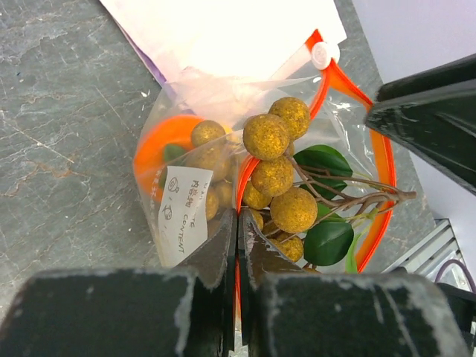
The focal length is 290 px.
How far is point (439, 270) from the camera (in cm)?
57.8
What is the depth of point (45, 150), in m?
0.293
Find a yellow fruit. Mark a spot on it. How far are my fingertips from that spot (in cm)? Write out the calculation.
Where the fingertips would meet: at (237, 215), depth ≈ 14.9 cm
Yellow fruit: at (293, 210), depth ≈ 16.3 cm
Ahead = object depth − fingertip depth = 16.3 − 14.9 = 1.4 cm
Right of the fingertips ≈ 3.1 cm
Down from the fingertips ≈ -0.1 cm
Straight-line distance = √(ahead² + right² + down²) = √(1.4² + 3.1² + (-0.1)²) = 3.4 cm
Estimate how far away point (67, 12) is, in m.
0.330
